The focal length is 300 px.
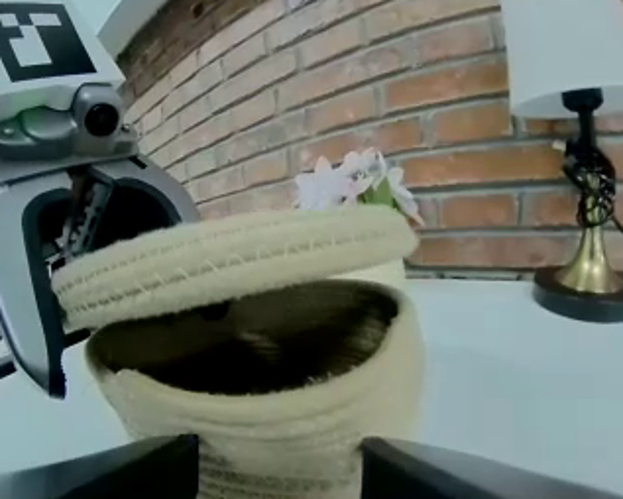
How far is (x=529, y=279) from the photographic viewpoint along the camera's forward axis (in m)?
0.390

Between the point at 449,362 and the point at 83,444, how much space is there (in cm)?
31.1

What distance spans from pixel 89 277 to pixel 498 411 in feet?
0.775

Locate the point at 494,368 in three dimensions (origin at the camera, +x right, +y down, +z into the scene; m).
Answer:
(0.150, 0.090, 0.212)

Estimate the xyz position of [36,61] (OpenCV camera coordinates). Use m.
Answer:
(-0.127, -0.099, 0.099)

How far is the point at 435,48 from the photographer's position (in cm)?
38.8

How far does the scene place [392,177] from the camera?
1.358ft

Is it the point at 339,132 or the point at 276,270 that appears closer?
the point at 276,270

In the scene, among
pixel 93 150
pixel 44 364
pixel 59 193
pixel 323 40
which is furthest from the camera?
pixel 323 40

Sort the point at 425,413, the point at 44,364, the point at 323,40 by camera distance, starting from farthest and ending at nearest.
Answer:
1. the point at 323,40
2. the point at 425,413
3. the point at 44,364

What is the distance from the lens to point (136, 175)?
0.507 feet

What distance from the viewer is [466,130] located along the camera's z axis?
39.6 centimetres

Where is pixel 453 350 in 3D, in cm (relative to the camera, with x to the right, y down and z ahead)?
(13.0, 8.7, 24.9)

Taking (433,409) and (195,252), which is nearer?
(195,252)

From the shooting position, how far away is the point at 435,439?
154 millimetres

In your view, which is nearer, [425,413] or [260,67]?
[425,413]

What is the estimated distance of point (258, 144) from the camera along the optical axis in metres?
0.588

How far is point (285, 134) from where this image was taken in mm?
549

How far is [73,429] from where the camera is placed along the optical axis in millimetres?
178

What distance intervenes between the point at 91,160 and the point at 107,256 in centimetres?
9.2

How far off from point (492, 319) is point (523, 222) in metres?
0.174

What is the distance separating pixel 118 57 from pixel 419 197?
0.994 meters

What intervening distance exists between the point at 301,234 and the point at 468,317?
11.78 inches
